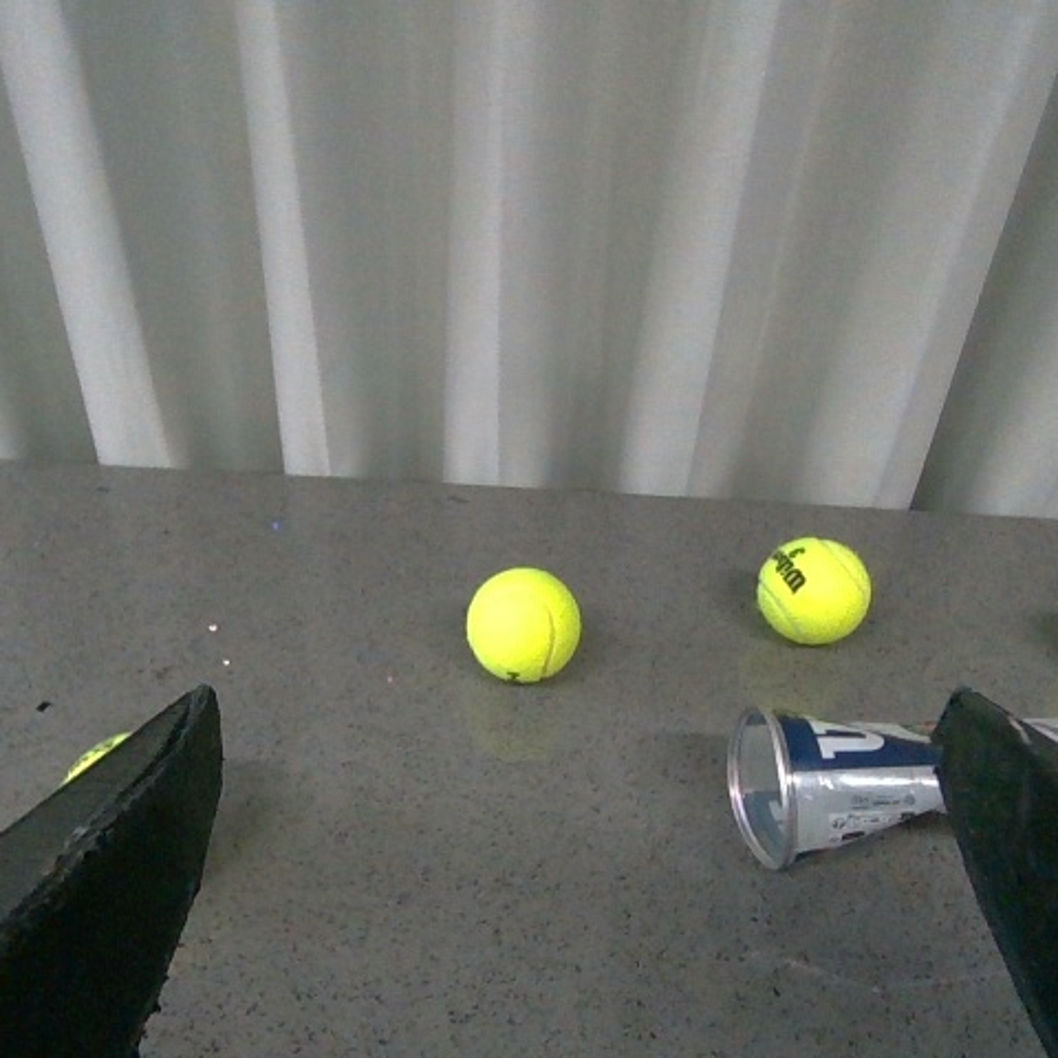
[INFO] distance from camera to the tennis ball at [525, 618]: 49.9 centimetres
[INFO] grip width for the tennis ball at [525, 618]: 6.5 centimetres
